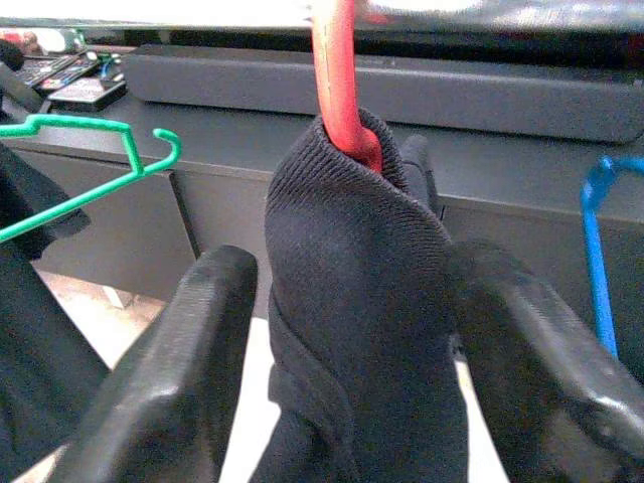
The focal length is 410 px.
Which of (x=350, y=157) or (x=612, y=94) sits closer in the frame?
(x=350, y=157)

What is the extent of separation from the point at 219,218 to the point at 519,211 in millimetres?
418

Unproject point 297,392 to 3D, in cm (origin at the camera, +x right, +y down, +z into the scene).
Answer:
(-0.8, 4.4, 11.8)

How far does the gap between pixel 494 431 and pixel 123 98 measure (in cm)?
86.3

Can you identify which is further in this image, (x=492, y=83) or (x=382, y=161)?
(x=492, y=83)

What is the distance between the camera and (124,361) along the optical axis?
59 millimetres

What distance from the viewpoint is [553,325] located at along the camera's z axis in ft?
0.203

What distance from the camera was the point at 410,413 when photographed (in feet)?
0.403

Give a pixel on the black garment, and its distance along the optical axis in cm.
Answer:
[362, 333], 11.1 cm

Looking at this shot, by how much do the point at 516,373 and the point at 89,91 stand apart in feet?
2.954

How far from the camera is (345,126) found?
79 millimetres

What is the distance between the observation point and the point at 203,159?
1.863 ft

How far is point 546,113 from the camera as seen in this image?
1.745 feet

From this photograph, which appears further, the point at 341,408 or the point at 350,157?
the point at 341,408

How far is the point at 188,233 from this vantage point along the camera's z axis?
26.48 inches

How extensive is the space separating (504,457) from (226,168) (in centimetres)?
52.3

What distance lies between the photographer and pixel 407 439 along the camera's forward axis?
0.125 metres

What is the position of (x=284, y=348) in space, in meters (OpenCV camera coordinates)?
(-0.012, 0.030, 0.115)
